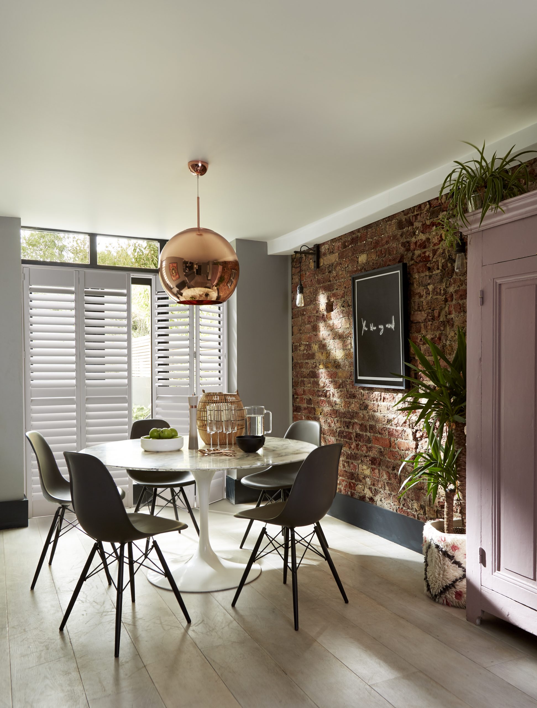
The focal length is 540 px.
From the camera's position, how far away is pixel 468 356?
2.63 metres

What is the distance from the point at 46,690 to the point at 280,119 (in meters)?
2.65

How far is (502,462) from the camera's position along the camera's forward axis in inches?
96.7

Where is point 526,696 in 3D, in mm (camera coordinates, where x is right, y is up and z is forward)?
(974, -1290, 2029)

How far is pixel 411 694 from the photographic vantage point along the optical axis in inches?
80.4

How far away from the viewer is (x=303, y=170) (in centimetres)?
327

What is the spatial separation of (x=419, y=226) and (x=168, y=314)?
2399mm

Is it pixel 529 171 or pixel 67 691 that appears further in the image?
pixel 529 171

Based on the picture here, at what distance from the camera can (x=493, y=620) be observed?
8.64 feet

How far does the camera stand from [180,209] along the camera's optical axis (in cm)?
405

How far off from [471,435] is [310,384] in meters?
2.35

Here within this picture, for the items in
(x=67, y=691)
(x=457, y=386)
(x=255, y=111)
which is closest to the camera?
(x=67, y=691)

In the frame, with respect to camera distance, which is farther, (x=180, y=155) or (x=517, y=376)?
(x=180, y=155)

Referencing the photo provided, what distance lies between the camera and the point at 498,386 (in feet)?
8.14

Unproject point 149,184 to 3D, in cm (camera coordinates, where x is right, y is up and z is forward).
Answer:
(-77, 109, 347)

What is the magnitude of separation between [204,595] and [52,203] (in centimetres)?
286

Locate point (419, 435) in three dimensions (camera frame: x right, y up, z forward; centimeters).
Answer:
(100, -54, 357)

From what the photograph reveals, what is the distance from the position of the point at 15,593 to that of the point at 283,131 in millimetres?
2878

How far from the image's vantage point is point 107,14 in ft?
5.93

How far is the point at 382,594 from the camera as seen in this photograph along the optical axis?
2.95 meters

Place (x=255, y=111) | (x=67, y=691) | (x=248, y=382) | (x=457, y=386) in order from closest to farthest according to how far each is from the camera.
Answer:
(x=67, y=691), (x=255, y=111), (x=457, y=386), (x=248, y=382)

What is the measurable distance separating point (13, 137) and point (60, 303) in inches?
80.1

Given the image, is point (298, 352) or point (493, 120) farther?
point (298, 352)
